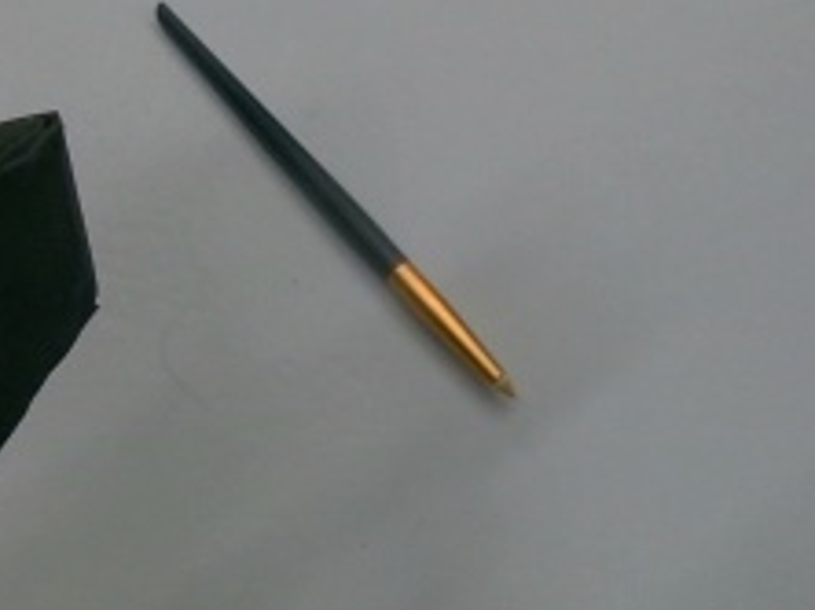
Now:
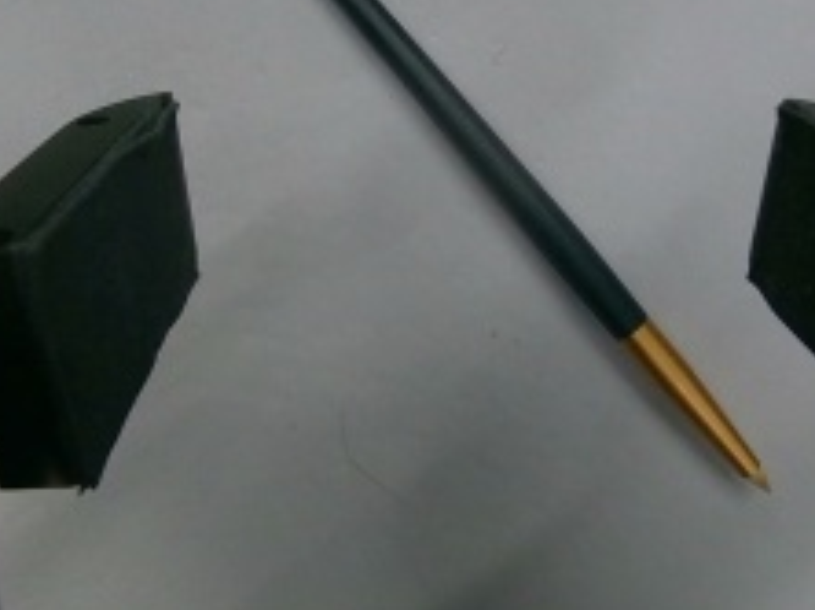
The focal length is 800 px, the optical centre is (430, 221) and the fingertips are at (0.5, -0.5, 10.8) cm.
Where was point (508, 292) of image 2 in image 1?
[308, 253]
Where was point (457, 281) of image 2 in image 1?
[269, 243]
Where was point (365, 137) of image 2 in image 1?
[218, 161]
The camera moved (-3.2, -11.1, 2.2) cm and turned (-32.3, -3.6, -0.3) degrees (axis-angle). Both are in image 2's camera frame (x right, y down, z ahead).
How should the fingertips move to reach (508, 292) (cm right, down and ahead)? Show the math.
Same point in image 1: (308, 253)
Lens distortion: small
Without the rotation = (308, 253) rotated by (32.3, 3.6, 0.3) degrees = (347, -240)
Disparity in y = -240 − 292 = -532 px
Pixels from centre = -240 − 221 = -461 px
Depth = (focal length × move down − pixels from centre × move ahead) / disparity = (800 × (-11.1) − (-461) × 2.2) / (-532) = (-8880 − (-1014.2)) / (-532) = -7865.8 / (-532) = 14.8 cm
Right of the camera = (x − centre x) × depth / focal length = (508 − 430) × 14.8 / 800 = 1.4 cm
Down from the camera = (y − centre y) × depth / focal length = (292 − 221) × 14.8 / 800 = 1.3 cm
From the fingertips = (right, down, depth) − fingertips = (1.4, 1.3, 14.8) − (0.5, -0.5, 10.8) = (0.9, 1.8, 4.0) cm
Is that point where the fingertips would close? no
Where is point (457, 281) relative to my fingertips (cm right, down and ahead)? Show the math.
Same point in image 1: (269, 243)
Lens distortion: small
Without the rotation = (269, 243) rotated by (32.3, 3.6, 0.3) degrees = (302, -253)
Disparity in y = -253 − 281 = -534 px
Pixels from centre = -253 − 221 = -474 px
Depth = (focal length × move down − pixels from centre × move ahead) / disparity = (800 × (-11.1) − (-474) × 2.2) / (-534) = (-8880 − (-1042.8)) / (-534) = -7837.2 / (-534) = 14.7 cm
Right of the camera = (x − centre x) × depth / focal length = (457 − 430) × 14.7 / 800 = 0.5 cm
Down from the camera = (y − centre y) × depth / focal length = (281 − 221) × 14.7 / 800 = 1.1 cm
From the fingertips = (right, down, depth) − fingertips = (0.5, 1.1, 14.7) − (0.5, -0.5, 10.8) = (0.0, 1.6, 3.9) cm
Is that point where the fingertips would close? no
